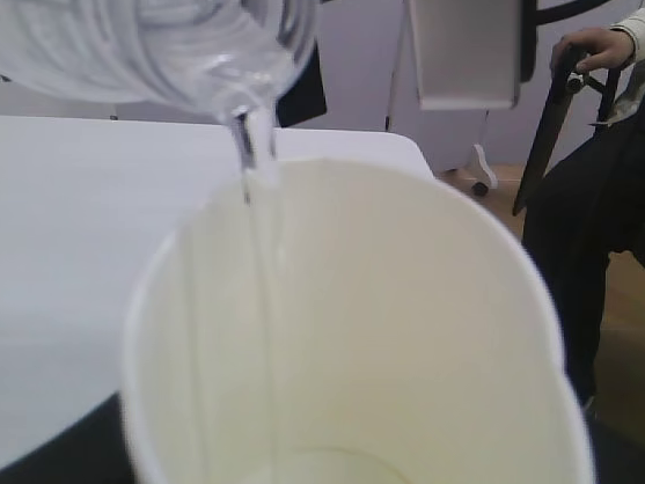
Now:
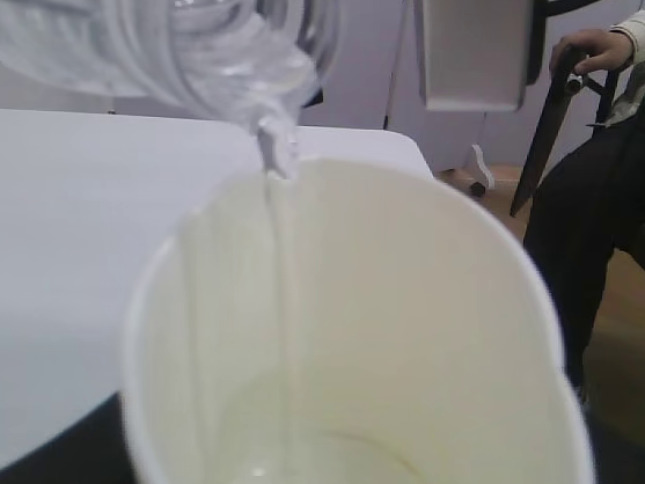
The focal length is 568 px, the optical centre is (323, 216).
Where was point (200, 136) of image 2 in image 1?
[202, 139]
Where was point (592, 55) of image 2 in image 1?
[592, 53]
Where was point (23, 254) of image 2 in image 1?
[26, 259]
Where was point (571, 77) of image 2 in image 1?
[572, 75]
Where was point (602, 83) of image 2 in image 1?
[603, 82]
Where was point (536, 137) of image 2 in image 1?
[538, 136]
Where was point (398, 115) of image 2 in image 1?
[399, 117]
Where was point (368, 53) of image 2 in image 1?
[369, 55]
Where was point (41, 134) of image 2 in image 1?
[43, 140]
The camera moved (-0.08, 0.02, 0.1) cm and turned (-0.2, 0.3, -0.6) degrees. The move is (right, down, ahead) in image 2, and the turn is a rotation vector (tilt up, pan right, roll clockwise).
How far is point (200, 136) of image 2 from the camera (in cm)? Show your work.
In image 1: (202, 139)
Lens distortion: small
Corrected for the turn = (202, 139) rotated by (0.2, -0.3, 0.6) degrees = (200, 136)
Parallax in x = 200 - 200 = 0 px, too small to triangulate
Estimated depth ~ 46.6 cm
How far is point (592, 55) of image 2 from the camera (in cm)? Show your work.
In image 1: (592, 53)
Lens distortion: small
Corrected for the turn = (592, 53) rotated by (0.2, -0.3, 0.6) degrees = (590, 54)
Parallax in x = 590 - 592 = -2 px, too small to triangulate
Estimated depth ~ 85.0 cm
